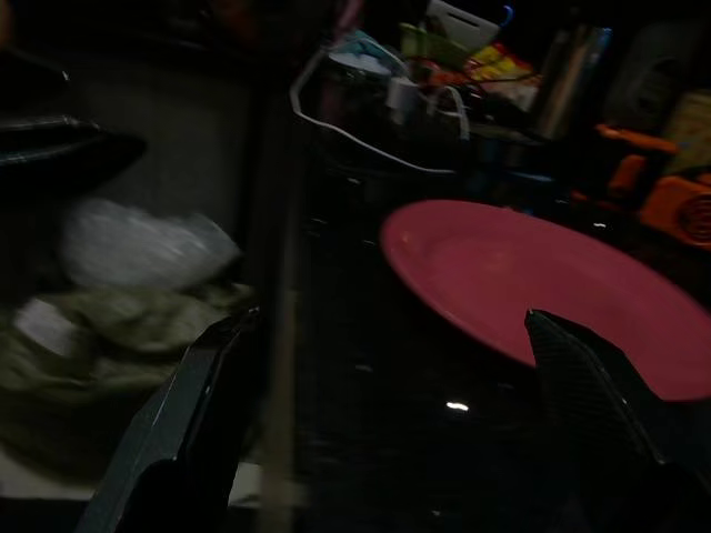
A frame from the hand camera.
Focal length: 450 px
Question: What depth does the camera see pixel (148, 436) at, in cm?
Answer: 6.8 cm

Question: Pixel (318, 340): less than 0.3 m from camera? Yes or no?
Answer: yes

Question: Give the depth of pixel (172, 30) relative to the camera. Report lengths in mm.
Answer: 887 mm

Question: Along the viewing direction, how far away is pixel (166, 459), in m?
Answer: 0.064 m

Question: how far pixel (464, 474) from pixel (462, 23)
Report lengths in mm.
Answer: 1104 mm

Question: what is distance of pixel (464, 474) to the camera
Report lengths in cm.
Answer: 15.9 cm

